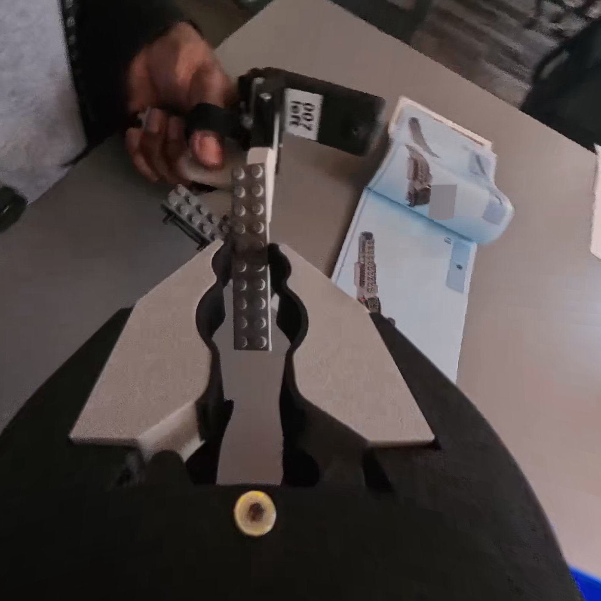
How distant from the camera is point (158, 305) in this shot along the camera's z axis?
92 mm

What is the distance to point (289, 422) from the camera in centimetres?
8.0

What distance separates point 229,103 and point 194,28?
7.1 cm

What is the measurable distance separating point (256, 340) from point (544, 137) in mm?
532

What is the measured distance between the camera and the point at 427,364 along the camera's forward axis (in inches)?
3.42

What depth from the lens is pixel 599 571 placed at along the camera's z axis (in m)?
0.293

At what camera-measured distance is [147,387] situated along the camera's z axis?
0.071 meters

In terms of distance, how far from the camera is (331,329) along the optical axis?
0.092 metres

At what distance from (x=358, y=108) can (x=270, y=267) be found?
0.194 meters

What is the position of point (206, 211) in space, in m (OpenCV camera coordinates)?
(-0.054, -0.051, 0.188)

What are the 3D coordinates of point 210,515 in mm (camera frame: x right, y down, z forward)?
(-13, 31, 51)

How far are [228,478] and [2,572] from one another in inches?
7.93

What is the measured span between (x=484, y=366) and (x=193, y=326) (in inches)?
11.93

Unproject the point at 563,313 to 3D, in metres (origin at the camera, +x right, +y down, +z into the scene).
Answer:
(0.252, 0.010, 0.378)

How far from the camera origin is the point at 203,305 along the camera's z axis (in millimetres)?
95

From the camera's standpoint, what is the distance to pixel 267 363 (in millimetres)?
261

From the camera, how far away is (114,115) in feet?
0.899

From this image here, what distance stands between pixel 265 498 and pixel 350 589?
0.049 ft
